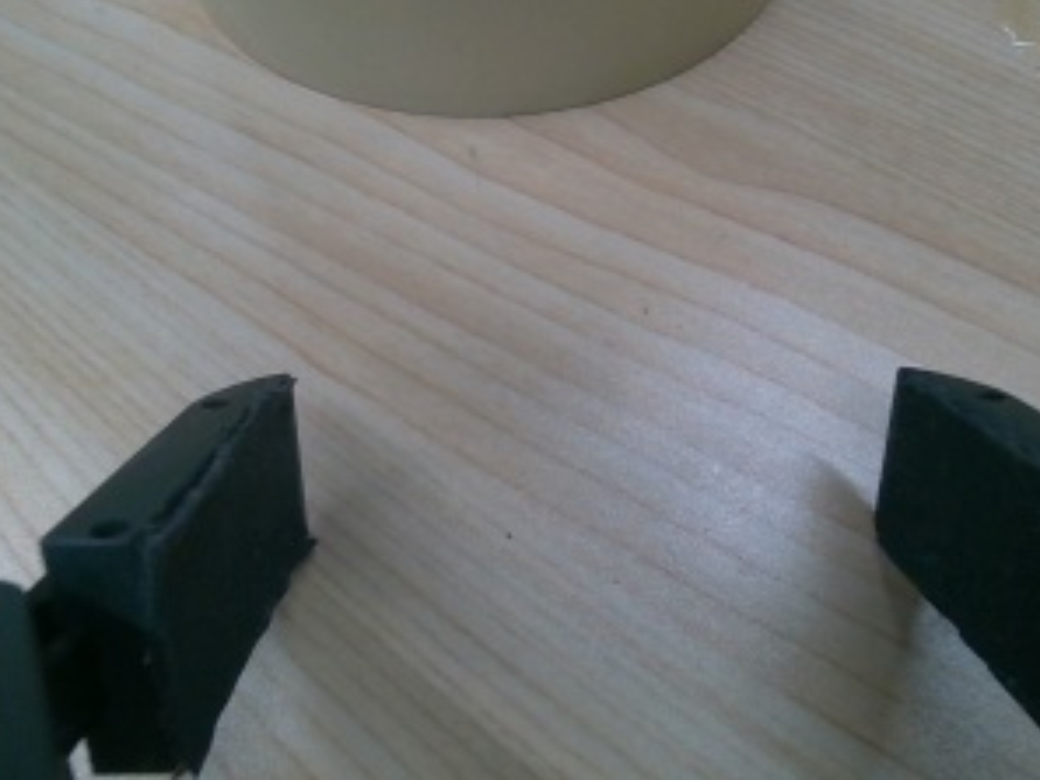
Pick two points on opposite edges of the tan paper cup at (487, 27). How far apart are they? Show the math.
True size ≈ 10.0 cm
Opposite edges: (222, 27), (744, 27)
Size in the image = 744 − 222 = 522 px
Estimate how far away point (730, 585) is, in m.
0.098
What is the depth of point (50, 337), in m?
0.116
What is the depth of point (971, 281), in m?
0.121
